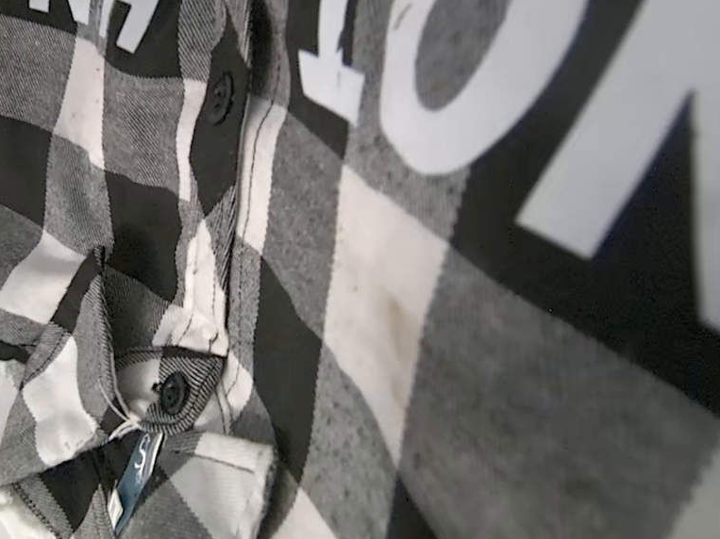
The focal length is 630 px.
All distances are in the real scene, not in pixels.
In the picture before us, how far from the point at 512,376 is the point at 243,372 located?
102 mm

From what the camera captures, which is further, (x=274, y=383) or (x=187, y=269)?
(x=187, y=269)

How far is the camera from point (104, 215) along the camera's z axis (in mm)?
213

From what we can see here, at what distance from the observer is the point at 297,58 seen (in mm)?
145

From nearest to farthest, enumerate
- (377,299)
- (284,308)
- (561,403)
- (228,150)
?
1. (561,403)
2. (377,299)
3. (284,308)
4. (228,150)

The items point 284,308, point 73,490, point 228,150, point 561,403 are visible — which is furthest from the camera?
point 73,490

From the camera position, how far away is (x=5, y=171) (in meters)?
0.23

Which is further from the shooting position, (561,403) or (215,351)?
(215,351)

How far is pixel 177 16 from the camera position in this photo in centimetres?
18.4

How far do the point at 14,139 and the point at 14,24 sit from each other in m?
0.04

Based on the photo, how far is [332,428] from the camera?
0.13m

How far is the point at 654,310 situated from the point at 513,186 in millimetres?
23

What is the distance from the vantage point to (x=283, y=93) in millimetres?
152

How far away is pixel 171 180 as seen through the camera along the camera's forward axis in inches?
7.69

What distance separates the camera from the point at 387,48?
11.6 centimetres

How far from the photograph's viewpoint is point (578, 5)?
8.9 centimetres

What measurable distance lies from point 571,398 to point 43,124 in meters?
0.21

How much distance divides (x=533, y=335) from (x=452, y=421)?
18 millimetres

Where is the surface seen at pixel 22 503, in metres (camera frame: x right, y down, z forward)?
(-0.129, 0.084, 0.219)

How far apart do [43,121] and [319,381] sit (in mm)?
161

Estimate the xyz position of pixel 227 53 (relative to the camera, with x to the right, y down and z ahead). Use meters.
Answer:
(-0.037, -0.056, 0.171)

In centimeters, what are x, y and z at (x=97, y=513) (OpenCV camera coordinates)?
(-8.8, 7.6, 19.7)
